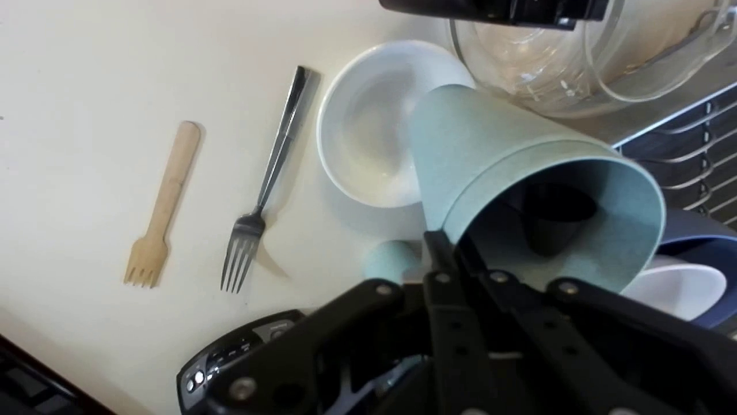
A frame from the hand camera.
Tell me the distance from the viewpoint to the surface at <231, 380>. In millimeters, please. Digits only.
87

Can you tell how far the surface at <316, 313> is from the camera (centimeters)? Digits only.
11.0

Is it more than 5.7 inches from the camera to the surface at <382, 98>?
Yes

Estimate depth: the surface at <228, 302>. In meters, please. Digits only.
0.410

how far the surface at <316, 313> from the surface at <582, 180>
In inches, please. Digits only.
6.0

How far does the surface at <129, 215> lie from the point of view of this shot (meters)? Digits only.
0.343

